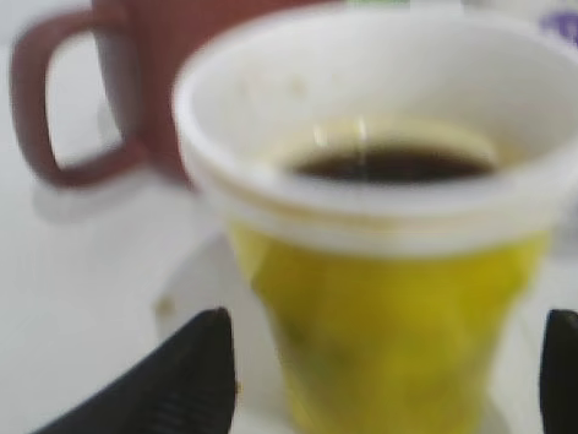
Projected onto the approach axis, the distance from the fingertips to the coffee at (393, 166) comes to 23 millimeters.
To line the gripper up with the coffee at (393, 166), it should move 2 millimeters to the right and 35 millimeters up.
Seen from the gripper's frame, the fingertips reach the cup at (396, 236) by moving 1 millimeter to the right, 44 millimeters up and 32 millimeters back.
